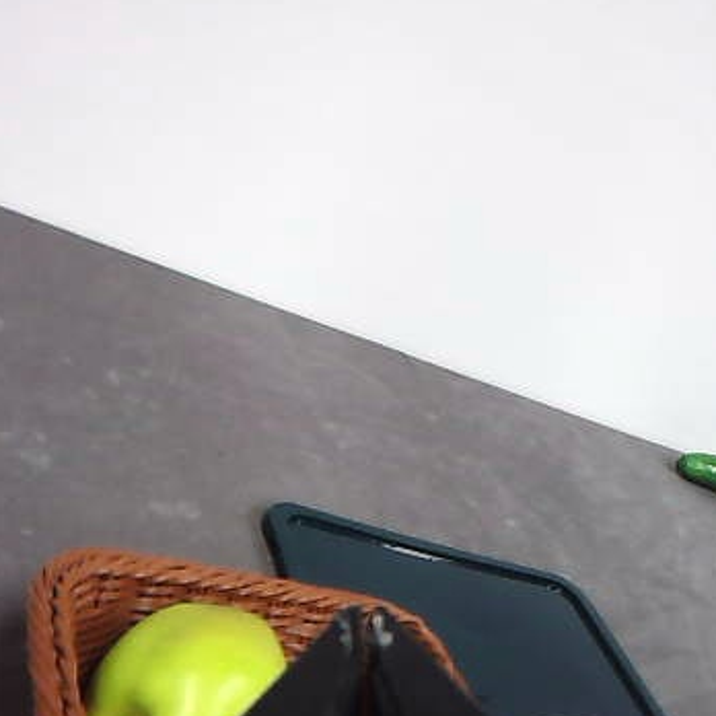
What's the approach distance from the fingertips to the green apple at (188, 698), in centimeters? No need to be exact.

15 centimeters

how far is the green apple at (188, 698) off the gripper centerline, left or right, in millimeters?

Left by 59 millimeters

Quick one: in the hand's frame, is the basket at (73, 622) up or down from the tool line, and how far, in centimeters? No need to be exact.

Down by 10 centimeters

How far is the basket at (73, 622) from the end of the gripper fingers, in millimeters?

229 millimeters

